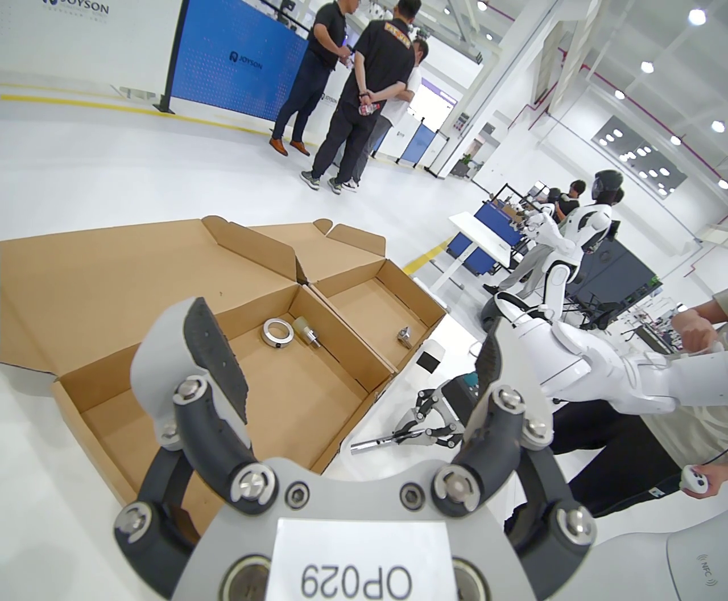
1. From this vantage point, how far off is the spot at pixel (377, 180)? Answer in a sentence.
I'd estimate 4.17 m.
2. The fitting located at (306, 330): less than 0.6 m from camera?
Yes.
3. Depth-wise, how much farther is the spot at pixel (491, 137) than the spot at pixel (449, 241)? Tell me briefly.
About 2.02 m further away.
4. Tell me the distance between the fitting located at (306, 330) and the spot at pixel (313, 192). Tell me briefly.
About 2.45 m, straight-line.
5. What's the depth to the spot at pixel (261, 54)? Answer in a sentence.
The spot at pixel (261, 54) sits about 2.50 m away.
6. Work out how far the spot at pixel (491, 137) is from the spot at pixel (261, 54). Tell me briefly.
5.40 m or so.
7. Say whether the spot at pixel (313, 192) is located less than 6 m from the camera that shot this.
Yes.
8. From the camera, how far is the spot at pixel (544, 27)? Answer in a sentence.
Its depth is about 3.70 m.
